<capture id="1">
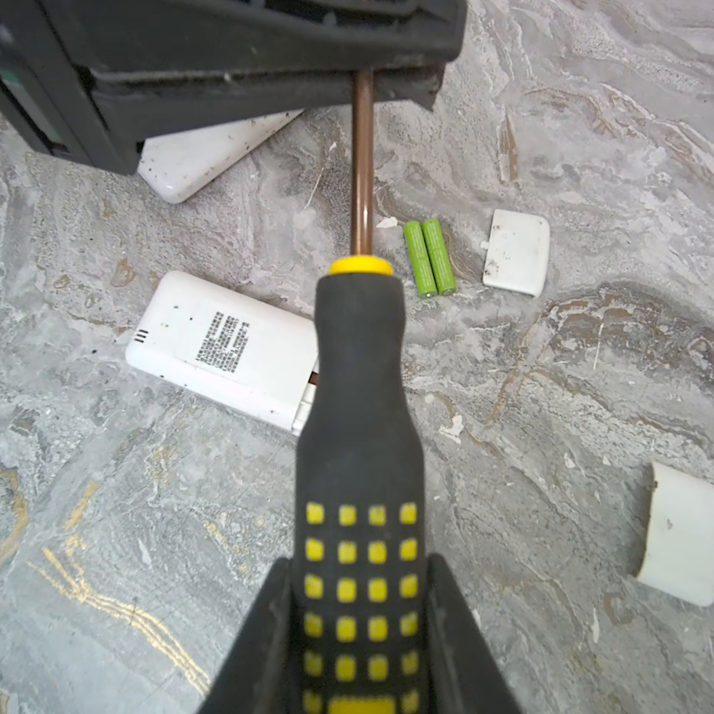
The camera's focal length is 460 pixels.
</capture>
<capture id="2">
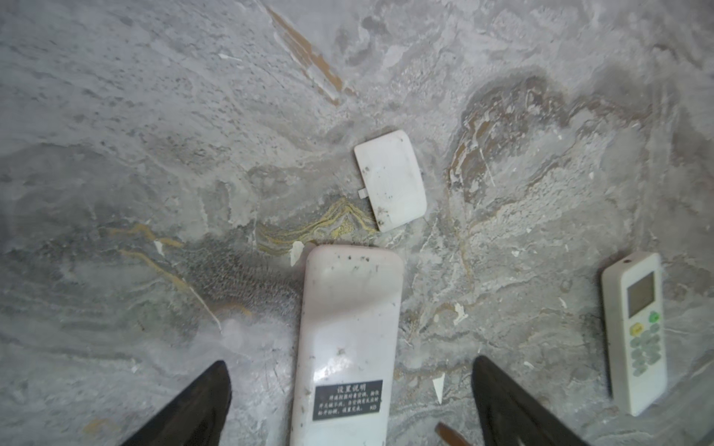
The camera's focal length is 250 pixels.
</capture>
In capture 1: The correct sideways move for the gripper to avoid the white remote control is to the right.
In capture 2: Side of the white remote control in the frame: right.
